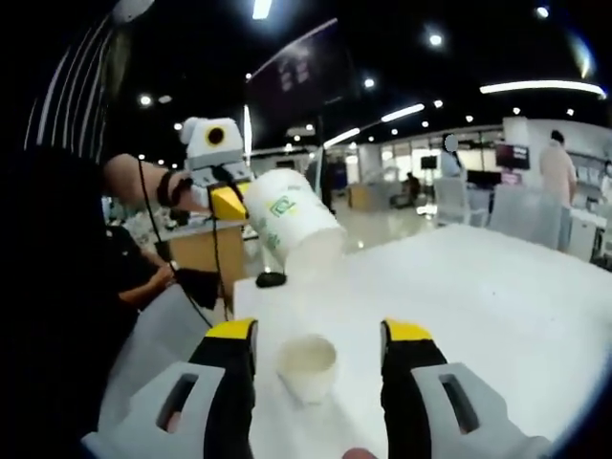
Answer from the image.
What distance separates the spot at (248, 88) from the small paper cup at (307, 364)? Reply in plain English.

The Euclidean distance from the spot at (248, 88) to the small paper cup at (307, 364) measures 108.3 cm.

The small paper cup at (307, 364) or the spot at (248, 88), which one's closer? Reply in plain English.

Of the spot at (248, 88) and the small paper cup at (307, 364), the shallower in depth is the small paper cup at (307, 364).

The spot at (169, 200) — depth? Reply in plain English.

The scene depth at the spot at (169, 200) is 27.0 cm.

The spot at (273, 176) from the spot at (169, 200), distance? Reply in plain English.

From the spot at (273, 176) to the spot at (169, 200) it is 23.5 cm.

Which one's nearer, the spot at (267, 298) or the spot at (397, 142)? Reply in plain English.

Comparing the spot at (267, 298) and the spot at (397, 142), the smaller distance from the camera belongs to the spot at (267, 298).

